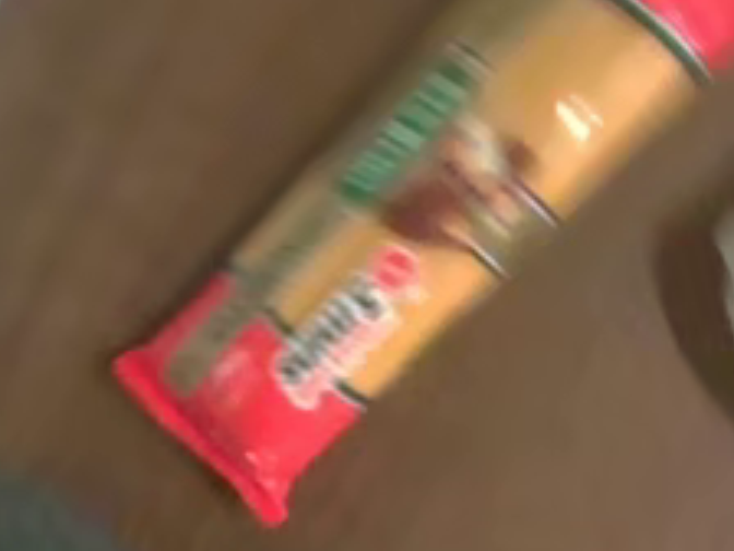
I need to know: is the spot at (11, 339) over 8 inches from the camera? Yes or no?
yes
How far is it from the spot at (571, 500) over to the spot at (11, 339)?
10.5 inches
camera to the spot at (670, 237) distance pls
17.1 inches
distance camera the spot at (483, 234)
16.6 inches
